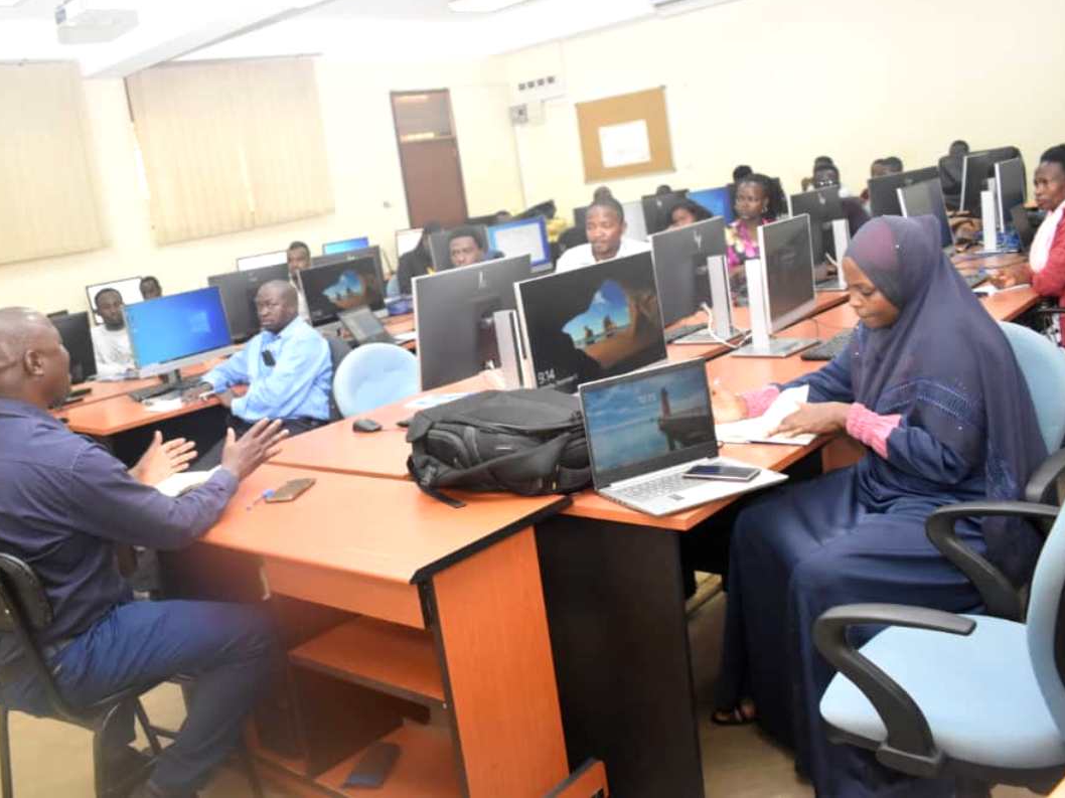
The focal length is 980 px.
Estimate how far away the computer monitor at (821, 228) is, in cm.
486.7
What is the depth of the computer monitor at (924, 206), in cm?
523.8
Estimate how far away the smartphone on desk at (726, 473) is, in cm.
220.7
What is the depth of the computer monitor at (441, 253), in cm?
609.4
